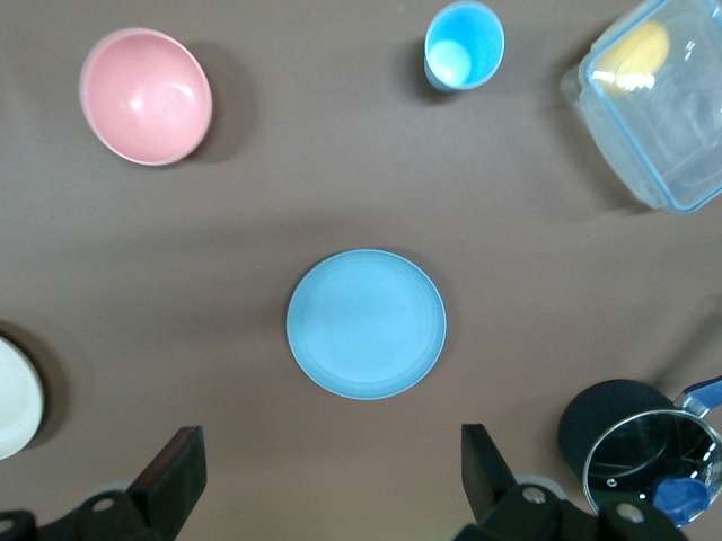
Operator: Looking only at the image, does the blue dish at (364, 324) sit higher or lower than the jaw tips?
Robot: Higher
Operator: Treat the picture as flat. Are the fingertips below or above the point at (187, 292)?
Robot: Below
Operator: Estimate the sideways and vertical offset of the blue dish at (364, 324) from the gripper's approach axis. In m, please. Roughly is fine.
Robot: Right: 0.02 meters and down: 0.06 meters
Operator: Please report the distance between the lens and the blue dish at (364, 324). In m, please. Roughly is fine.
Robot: 0.57 meters
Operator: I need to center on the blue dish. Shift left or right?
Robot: Right
